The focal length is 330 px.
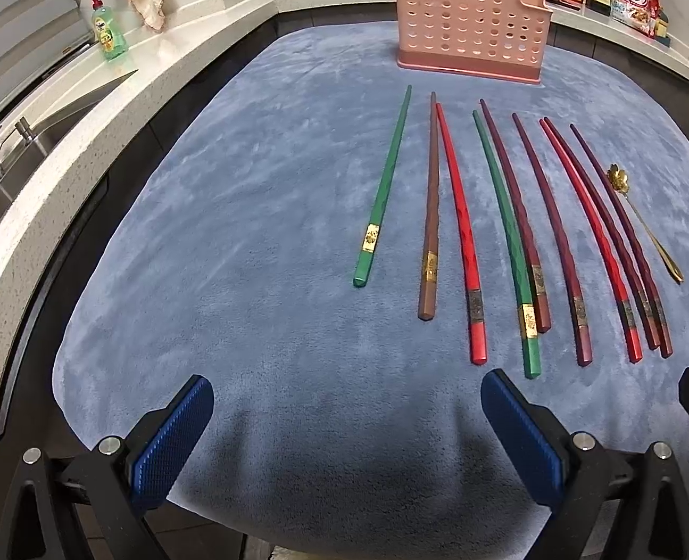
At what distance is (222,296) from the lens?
187 millimetres

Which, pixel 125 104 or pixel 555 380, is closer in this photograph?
pixel 555 380

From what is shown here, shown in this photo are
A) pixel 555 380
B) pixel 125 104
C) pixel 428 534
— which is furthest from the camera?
pixel 125 104

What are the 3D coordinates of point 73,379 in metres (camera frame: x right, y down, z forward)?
(-0.196, 0.072, 0.168)

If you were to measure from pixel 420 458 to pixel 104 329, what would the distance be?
21.8 centimetres

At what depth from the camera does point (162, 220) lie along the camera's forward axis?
0.760 ft

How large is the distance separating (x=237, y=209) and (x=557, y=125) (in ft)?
1.02

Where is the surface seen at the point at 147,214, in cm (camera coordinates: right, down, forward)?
(-16.8, -5.5, 24.0)

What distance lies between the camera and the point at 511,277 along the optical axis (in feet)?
0.57

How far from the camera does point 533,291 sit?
165 millimetres

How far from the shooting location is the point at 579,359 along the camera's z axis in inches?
5.54

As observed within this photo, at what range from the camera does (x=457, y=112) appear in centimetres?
26.6

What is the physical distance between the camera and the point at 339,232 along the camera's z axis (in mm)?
202

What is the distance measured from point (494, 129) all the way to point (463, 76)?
0.425ft

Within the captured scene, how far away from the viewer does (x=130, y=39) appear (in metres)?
0.60

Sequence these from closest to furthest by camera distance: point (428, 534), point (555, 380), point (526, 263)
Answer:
point (428, 534)
point (555, 380)
point (526, 263)

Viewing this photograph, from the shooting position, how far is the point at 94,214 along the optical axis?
0.848 ft

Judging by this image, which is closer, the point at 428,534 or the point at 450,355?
the point at 428,534

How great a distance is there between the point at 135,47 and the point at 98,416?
946 mm

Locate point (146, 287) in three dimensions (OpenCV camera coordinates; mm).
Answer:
(-139, 6, 200)

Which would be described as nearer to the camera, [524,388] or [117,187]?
[524,388]

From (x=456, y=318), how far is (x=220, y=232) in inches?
6.40

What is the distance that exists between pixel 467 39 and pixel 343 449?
40.5 centimetres
